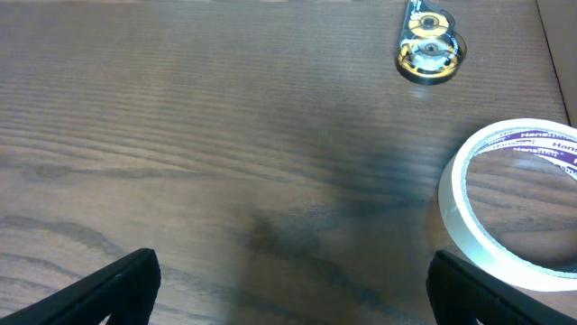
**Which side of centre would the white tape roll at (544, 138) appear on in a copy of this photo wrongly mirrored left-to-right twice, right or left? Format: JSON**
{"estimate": "right"}

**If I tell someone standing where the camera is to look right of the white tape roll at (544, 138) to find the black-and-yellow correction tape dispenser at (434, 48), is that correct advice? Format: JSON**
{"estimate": "no"}

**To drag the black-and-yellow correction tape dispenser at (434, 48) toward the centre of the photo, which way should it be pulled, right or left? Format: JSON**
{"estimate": "left"}

